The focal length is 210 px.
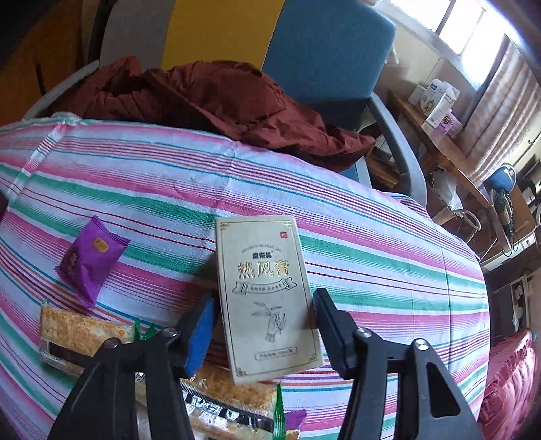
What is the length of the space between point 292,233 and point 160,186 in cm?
13.8

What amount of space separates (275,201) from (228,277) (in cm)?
11.1

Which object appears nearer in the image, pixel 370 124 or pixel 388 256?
pixel 388 256

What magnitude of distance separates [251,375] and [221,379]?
0.102ft

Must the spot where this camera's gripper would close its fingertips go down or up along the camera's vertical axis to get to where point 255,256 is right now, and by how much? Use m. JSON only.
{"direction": "up", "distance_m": 0.025}

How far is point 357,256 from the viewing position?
0.196 meters

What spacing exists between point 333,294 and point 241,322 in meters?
0.102

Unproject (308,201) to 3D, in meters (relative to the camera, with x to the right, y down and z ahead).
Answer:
(0.045, -0.037, 0.212)

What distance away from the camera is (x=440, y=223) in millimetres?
613

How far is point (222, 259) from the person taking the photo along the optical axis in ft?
0.376

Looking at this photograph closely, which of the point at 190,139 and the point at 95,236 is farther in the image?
the point at 190,139

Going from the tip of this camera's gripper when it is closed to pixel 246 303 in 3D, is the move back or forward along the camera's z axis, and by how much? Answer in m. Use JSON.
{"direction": "back", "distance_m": 0.024}

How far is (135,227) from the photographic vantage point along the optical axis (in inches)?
6.14

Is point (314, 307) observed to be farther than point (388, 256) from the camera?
No

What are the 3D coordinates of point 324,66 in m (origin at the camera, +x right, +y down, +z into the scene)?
(0.189, -0.544, 0.478)

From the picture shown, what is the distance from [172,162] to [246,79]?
203 millimetres

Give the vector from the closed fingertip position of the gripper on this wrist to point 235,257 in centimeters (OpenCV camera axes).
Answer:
(-1.8, -2.4, -1.3)

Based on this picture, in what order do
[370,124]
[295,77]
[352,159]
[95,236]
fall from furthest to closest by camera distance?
[370,124]
[295,77]
[352,159]
[95,236]

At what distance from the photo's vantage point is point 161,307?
0.135 metres

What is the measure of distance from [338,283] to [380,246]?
7.7 cm

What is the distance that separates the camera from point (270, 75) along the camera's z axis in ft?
1.732

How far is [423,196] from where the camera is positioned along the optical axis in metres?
0.337

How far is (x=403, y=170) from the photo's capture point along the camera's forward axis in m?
0.362

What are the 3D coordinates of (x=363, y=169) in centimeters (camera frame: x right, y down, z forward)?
(33.6, -22.9, 62.9)

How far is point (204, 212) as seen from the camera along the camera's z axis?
17.9 centimetres

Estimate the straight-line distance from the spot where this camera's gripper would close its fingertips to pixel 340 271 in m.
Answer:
0.088

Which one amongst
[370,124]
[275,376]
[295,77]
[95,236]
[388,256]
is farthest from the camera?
[370,124]
